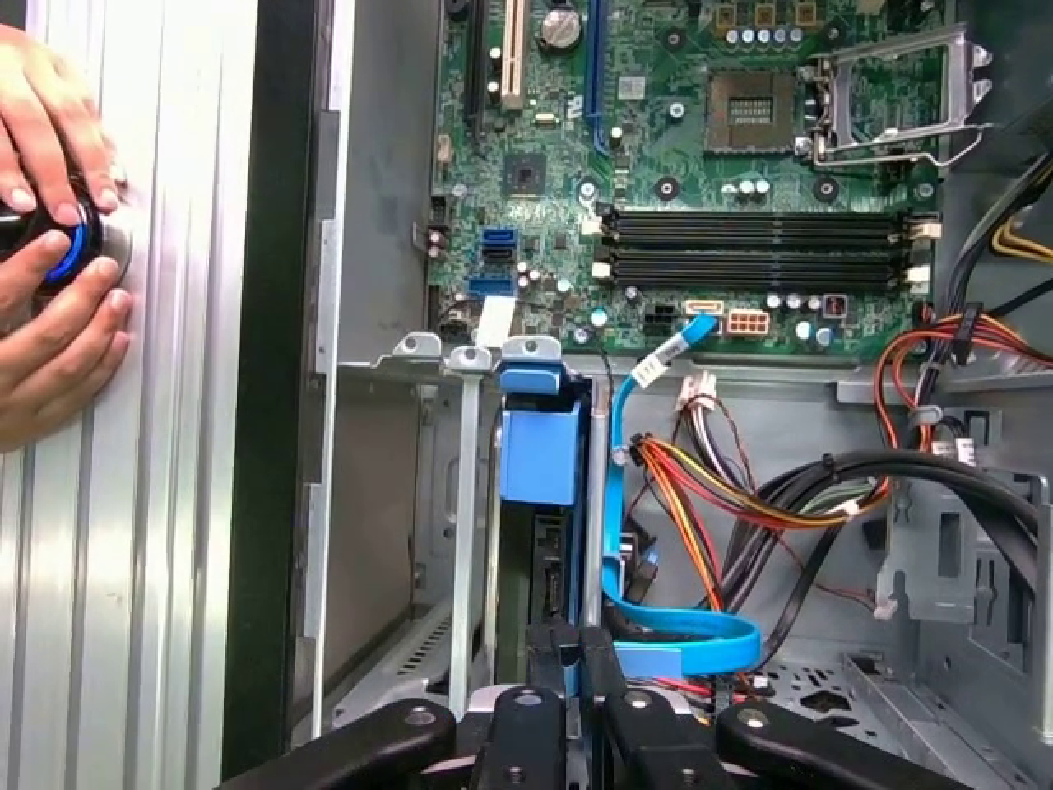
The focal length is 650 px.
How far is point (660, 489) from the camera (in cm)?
27.3
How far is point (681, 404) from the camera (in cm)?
32.2
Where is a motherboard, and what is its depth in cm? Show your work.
Pixel: (630, 185)
Edges: (435, 167), (938, 181)
Span in the image = sqrt((938 - 435)^2 + (181 - 167)^2) = 503 px
Physical span ≈ 24.6 cm
Depth = focal length * physical span / span in the image = 650 * 24.6 / 503 = 31.8 cm
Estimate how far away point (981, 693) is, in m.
0.25
